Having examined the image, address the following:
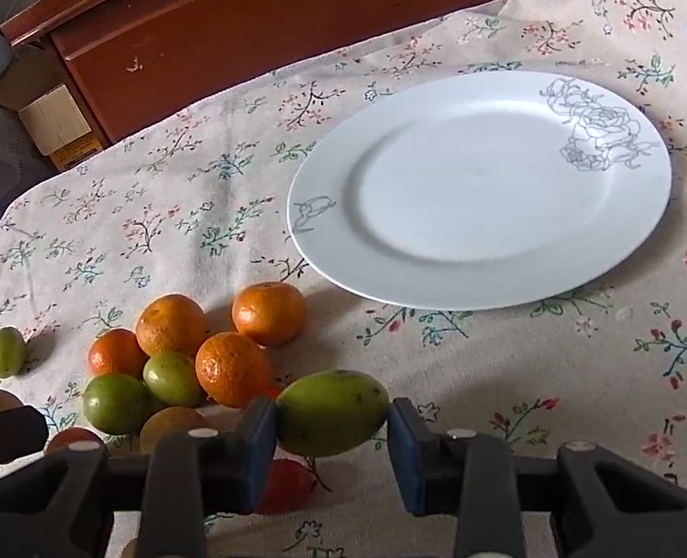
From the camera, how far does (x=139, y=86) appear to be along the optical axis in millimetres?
445

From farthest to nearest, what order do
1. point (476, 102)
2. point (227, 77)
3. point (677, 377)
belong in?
point (227, 77), point (476, 102), point (677, 377)

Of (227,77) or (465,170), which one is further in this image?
(227,77)

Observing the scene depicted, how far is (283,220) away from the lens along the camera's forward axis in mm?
318

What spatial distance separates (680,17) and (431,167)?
18.9 centimetres

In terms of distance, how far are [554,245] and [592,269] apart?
2.3 cm

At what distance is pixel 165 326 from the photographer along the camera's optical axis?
0.244 meters

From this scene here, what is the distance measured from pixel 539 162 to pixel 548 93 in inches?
2.56

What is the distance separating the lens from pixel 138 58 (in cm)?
42.7

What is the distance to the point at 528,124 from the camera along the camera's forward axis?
0.999 feet

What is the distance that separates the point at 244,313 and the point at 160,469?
0.511 ft

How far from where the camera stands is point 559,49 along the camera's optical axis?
36.4cm

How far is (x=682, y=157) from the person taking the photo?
251mm

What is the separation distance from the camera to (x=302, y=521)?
180 millimetres

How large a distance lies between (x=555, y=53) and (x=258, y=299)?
29.5 cm

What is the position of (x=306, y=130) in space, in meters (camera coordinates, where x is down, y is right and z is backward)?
(-0.108, -0.027, -0.388)

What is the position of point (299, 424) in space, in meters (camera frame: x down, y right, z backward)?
(0.038, -0.012, -0.140)

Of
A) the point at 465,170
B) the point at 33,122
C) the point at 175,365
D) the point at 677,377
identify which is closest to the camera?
the point at 677,377

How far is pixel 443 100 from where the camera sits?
13.33 inches

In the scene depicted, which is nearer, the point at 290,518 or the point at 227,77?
the point at 290,518

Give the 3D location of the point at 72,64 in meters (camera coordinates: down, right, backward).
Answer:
(-0.195, -0.244, -0.422)

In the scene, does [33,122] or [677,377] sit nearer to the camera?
[677,377]

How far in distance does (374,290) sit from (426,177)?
9.3 centimetres
